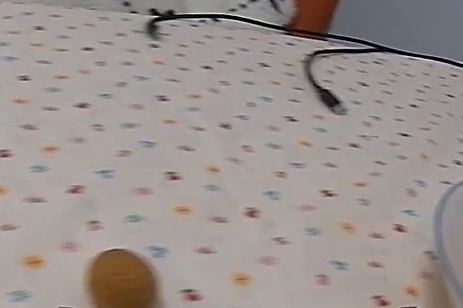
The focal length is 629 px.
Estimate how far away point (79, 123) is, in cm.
34.4
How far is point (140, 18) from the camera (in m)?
0.512
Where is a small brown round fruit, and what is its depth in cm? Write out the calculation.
Location: (122, 282)
Endpoints: (88, 284), (155, 284)
Apparent size = 155 − 88 = 67 px
Physical size ≈ 2.5 cm
Distance = focal length × physical size / apparent size = 629 × 2.5 / 67 = 23.5 cm
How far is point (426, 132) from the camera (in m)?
0.459
